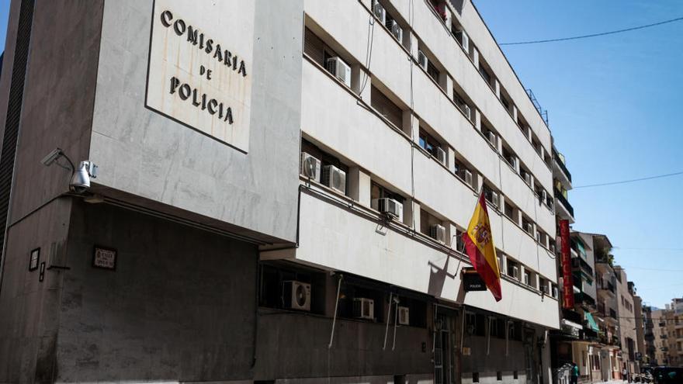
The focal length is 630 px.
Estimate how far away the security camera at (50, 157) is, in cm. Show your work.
Opposite edges: (44, 165), (61, 149)
Real size ~ 33.8 cm
Size in the image = sqrt((61 - 44)**2 + (165 - 149)**2) = 23 px
Depth = focal length * real size / size in the image = 630 * 33.8 / 23 = 925.8 cm
